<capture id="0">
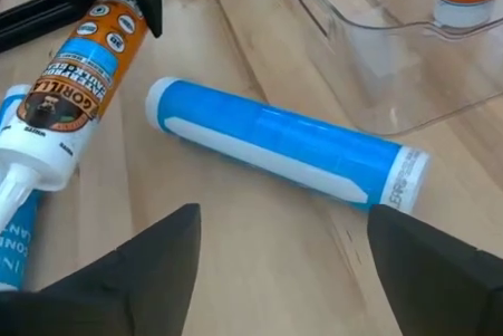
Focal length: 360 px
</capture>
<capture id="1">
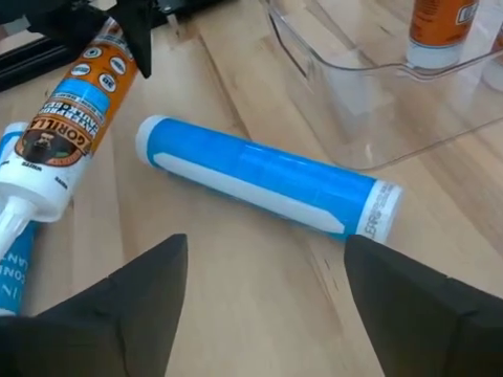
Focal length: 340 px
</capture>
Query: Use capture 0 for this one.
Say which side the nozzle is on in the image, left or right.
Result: Left
